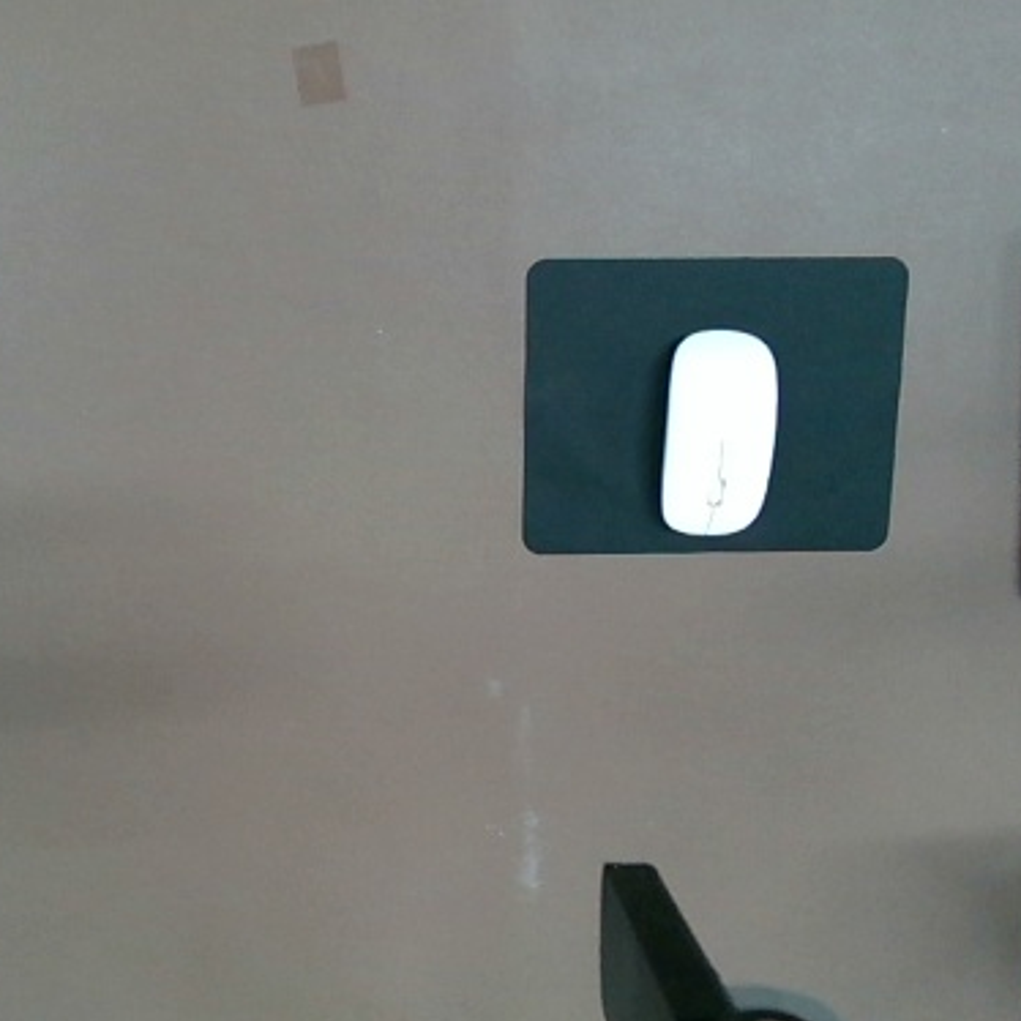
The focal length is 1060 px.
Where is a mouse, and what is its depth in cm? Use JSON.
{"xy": [722, 432], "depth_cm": 57.6}
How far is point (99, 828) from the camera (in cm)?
63.1
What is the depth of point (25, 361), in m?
0.575
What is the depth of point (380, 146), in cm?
55.2
